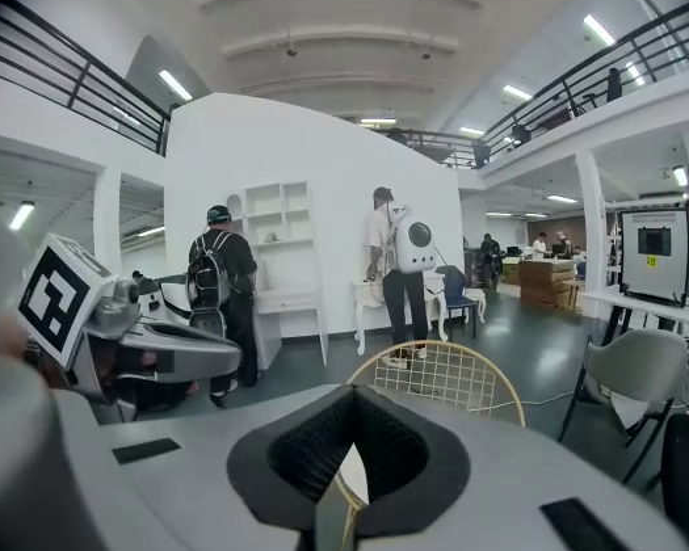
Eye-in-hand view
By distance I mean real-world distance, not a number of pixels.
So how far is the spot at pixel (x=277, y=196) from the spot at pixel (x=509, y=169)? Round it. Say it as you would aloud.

Three hundred eighty-five centimetres.

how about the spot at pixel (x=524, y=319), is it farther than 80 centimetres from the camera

Yes.

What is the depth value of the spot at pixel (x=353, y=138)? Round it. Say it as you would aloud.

Two hundred fifteen centimetres.

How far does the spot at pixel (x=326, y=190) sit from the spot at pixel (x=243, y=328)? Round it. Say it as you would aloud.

One hundred sixty-nine centimetres.

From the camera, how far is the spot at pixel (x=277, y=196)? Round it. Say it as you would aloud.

Two hundred nineteen centimetres.

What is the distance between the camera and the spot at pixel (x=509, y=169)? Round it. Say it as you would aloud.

Two hundred sixty-nine centimetres.

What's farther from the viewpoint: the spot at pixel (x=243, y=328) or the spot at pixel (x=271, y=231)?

The spot at pixel (x=271, y=231).

